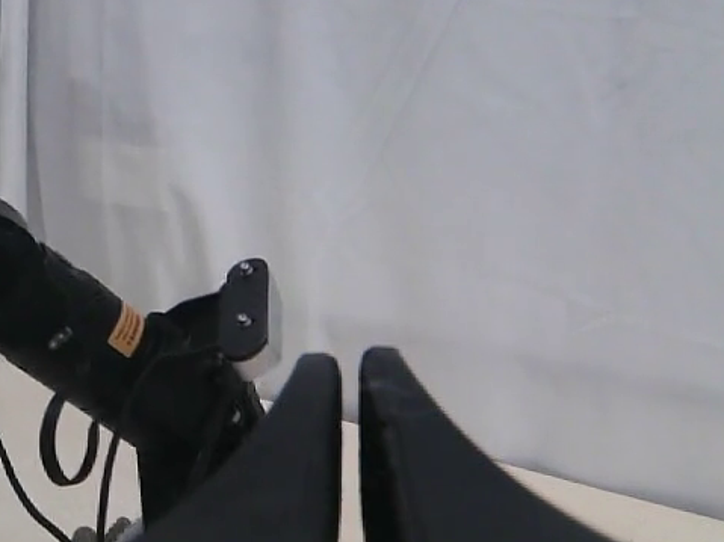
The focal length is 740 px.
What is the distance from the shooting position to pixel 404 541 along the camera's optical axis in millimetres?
69

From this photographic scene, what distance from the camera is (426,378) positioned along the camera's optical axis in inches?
31.36

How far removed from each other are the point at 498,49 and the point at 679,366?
326mm

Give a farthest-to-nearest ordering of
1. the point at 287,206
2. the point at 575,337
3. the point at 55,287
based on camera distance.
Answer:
1. the point at 287,206
2. the point at 575,337
3. the point at 55,287

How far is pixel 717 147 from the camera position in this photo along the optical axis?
626mm

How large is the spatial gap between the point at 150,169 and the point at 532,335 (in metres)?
0.46

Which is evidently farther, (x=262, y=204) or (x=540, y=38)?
(x=262, y=204)

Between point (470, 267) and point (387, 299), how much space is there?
0.323 ft

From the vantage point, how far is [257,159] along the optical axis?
2.611ft

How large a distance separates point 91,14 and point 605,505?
733 mm

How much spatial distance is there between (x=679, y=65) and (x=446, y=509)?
2.069 feet

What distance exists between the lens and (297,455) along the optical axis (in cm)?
8.4

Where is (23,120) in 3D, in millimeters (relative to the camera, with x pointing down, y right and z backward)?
(-182, -408, -875)

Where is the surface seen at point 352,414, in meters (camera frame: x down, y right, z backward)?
(0.160, -0.011, -0.842)

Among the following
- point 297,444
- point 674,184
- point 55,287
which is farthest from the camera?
point 674,184

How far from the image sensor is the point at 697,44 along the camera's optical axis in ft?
2.00

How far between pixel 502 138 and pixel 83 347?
441 millimetres

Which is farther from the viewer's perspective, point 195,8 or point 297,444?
point 195,8

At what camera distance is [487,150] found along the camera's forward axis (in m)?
0.70

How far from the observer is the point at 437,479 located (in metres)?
0.08

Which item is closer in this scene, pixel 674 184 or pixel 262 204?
pixel 674 184

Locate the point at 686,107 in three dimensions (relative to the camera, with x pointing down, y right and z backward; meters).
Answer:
(-0.135, 0.266, -0.626)

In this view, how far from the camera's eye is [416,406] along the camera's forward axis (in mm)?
96
